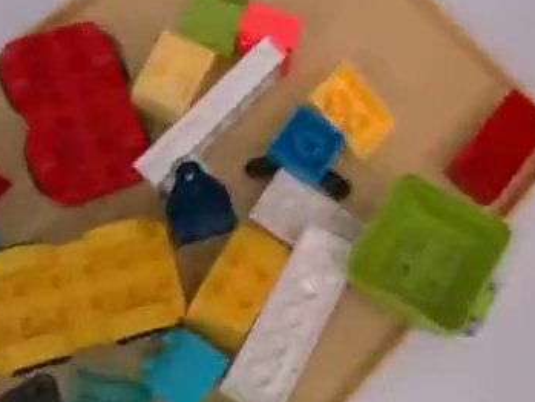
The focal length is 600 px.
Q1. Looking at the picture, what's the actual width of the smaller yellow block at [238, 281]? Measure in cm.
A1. 3.2cm

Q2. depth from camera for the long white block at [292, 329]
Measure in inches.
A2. 12.1in

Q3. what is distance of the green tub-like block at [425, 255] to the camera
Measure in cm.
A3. 31.7cm

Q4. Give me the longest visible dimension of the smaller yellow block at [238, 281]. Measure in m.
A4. 0.059m

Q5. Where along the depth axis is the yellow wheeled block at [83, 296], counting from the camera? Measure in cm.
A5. 28.9cm

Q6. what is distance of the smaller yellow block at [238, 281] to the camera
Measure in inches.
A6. 12.1in

